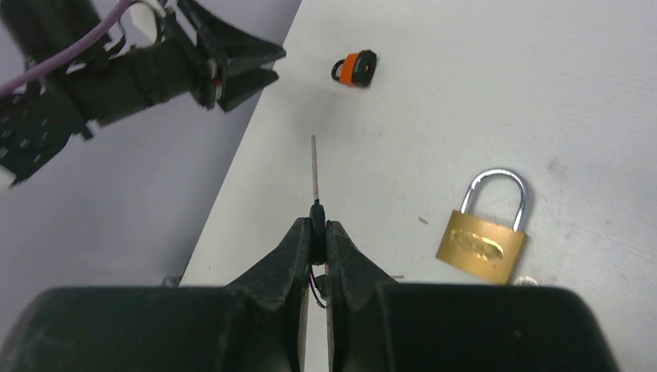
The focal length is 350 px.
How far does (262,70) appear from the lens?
43.0cm

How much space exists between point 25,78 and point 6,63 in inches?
9.51

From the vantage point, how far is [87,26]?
0.980ft

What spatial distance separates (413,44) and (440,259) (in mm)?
263

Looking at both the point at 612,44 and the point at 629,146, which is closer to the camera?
the point at 629,146

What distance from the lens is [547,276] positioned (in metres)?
0.287

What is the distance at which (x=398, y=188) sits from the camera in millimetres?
400

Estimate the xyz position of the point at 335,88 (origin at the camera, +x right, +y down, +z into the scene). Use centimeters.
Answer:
(1.0, -14.0, 50.7)

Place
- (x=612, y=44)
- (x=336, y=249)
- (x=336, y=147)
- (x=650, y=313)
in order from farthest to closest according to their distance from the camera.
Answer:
(x=336, y=147)
(x=612, y=44)
(x=650, y=313)
(x=336, y=249)

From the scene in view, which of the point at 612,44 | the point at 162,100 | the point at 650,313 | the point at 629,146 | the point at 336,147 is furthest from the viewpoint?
the point at 336,147

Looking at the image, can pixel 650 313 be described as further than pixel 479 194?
No

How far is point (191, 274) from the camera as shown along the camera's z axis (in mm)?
648

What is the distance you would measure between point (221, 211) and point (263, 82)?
11.35 inches

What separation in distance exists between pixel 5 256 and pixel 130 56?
416 millimetres

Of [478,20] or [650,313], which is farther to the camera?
[478,20]

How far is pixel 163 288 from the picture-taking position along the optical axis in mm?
34

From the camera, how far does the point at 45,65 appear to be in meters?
0.282

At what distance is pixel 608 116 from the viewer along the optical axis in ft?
0.931

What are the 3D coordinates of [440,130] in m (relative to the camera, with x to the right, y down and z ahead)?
(0.121, -0.060, 0.381)

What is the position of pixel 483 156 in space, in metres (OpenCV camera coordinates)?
(0.151, -0.028, 0.344)

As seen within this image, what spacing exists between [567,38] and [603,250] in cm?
19.0

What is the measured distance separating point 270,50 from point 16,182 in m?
0.264

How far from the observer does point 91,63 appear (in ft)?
1.025
